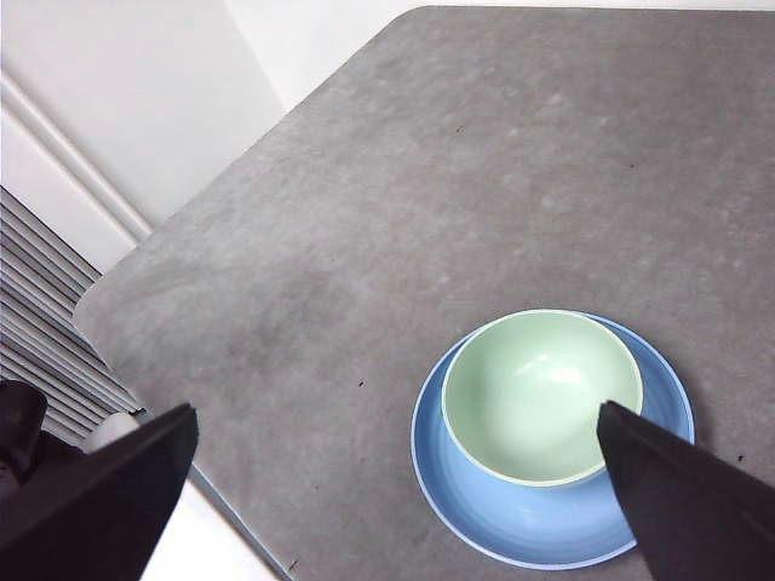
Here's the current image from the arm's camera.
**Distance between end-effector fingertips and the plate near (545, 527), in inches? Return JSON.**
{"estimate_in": 11.9}

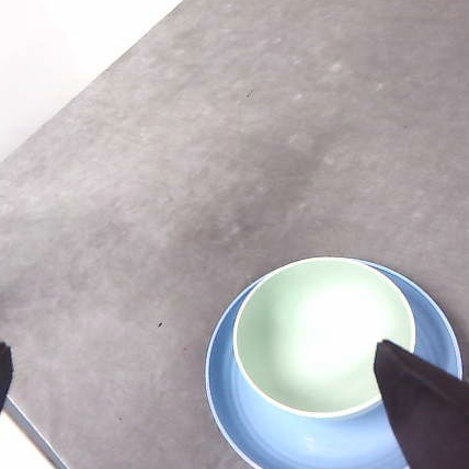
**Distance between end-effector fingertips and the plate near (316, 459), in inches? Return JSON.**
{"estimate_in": 11.8}

